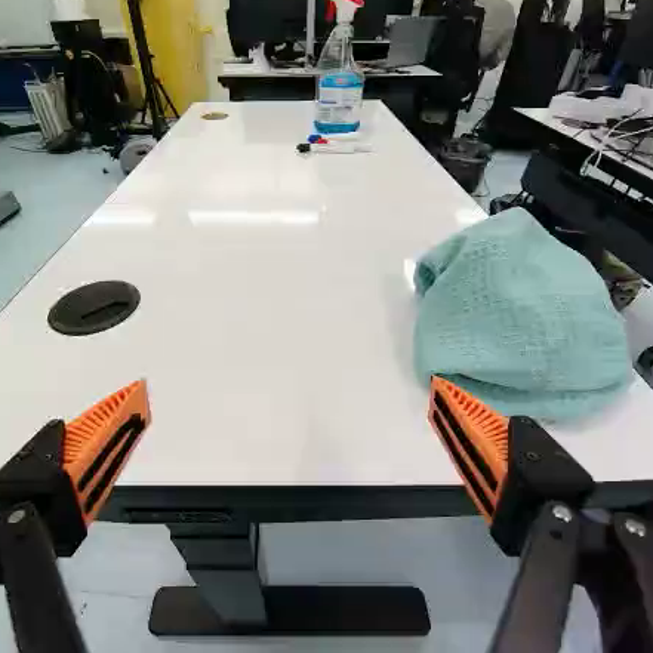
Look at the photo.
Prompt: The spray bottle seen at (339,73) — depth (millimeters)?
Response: Approximately 777 mm.

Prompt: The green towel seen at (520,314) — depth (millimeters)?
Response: Approximately 269 mm.

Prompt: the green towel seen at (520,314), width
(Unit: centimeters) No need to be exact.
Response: 17 cm

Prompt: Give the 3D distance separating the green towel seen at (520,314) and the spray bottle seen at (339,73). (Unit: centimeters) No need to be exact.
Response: Best guess: 74 cm.

